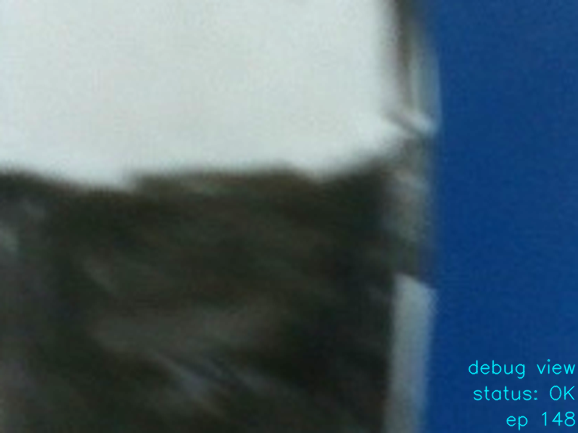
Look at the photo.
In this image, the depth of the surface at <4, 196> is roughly 9.5 centimeters.
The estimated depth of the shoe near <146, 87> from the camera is 9.6 centimeters.
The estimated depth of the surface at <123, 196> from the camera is 9.5 centimeters.
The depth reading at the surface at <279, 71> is 9.9 centimeters.
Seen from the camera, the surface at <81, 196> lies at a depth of 9.5 centimeters.
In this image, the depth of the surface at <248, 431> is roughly 9.9 centimeters.
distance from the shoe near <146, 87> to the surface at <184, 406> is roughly 2.5 centimeters
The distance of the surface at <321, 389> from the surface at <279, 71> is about 2.6 centimeters.
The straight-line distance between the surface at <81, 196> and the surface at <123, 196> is 0.3 centimeters.
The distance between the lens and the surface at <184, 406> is 9.7 centimeters.
